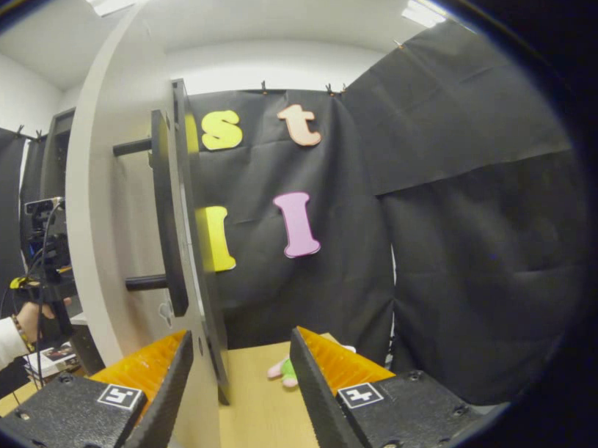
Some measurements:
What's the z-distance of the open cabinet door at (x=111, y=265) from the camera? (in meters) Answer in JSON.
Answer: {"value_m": 0.08}
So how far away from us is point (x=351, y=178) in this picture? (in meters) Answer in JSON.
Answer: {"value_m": 1.02}
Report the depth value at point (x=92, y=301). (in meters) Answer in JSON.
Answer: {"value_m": 0.07}
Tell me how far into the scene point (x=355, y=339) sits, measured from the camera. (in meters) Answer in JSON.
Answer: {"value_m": 0.99}
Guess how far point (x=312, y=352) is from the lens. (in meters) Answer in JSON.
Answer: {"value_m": 0.11}
